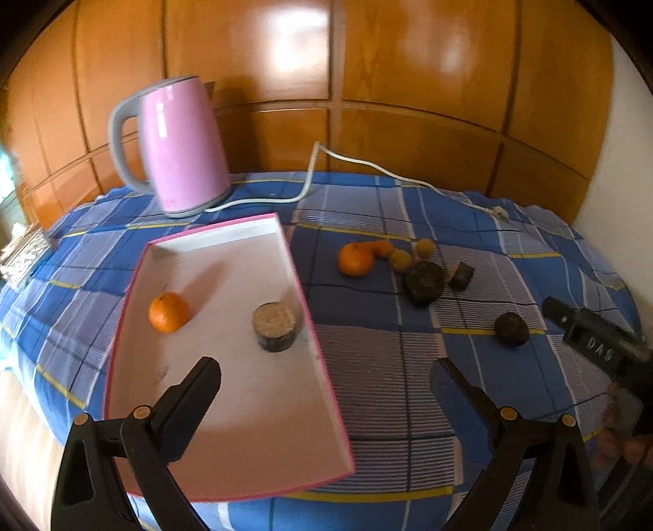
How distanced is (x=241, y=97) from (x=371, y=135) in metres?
0.282

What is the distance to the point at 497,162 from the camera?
16.70 inches

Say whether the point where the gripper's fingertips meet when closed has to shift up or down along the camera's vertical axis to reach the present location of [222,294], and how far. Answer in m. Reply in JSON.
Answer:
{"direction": "up", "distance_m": 0.024}

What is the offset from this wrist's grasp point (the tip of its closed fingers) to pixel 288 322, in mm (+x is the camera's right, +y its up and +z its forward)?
(-28, 5, 65)

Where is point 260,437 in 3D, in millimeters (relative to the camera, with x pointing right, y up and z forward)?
(-46, -110, 152)

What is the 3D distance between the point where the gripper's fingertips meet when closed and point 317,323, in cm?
10.2

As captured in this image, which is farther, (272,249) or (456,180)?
(456,180)

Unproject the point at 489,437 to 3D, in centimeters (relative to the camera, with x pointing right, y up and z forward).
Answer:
(5.0, -4.7, 5.3)

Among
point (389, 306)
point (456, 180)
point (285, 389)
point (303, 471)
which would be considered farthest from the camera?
point (456, 180)

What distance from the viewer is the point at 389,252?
0.295 m

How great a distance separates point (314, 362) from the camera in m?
0.191

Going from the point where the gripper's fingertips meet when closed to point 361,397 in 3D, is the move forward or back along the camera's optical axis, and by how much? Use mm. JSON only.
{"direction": "forward", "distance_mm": 49}

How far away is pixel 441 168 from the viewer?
18.25 inches

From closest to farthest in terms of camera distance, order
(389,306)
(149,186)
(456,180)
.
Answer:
(389,306), (149,186), (456,180)

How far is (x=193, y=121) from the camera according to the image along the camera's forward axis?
28.4 cm

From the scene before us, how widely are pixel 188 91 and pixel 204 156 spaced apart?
11.7 cm

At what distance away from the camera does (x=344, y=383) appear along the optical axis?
7.46 inches

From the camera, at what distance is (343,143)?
457 mm

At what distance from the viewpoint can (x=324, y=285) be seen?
0.874ft

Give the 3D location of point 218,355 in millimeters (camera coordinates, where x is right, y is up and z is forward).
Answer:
(-93, -62, 199)

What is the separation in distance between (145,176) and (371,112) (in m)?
0.608

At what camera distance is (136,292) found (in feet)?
0.739

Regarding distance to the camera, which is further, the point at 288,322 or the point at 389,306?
the point at 389,306

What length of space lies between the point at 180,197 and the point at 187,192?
0.048 ft

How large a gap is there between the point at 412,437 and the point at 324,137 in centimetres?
51.3

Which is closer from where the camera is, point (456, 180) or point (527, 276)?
point (527, 276)

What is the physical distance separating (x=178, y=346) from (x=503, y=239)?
1.567 feet
